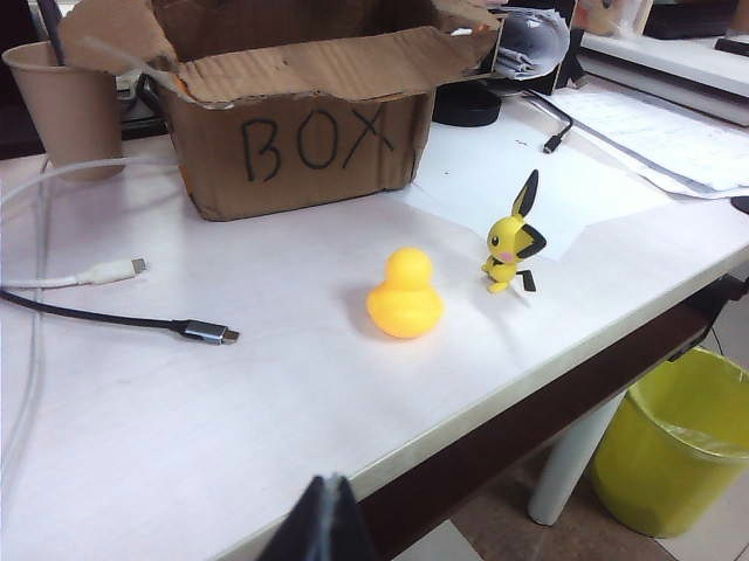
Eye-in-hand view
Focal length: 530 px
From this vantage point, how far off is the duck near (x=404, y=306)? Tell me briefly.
Relative to the camera, the duck near (x=404, y=306) sits at a depth of 29.6 cm.
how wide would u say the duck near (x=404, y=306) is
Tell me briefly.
Width-wise, the duck near (x=404, y=306) comes in at 3.8 cm.
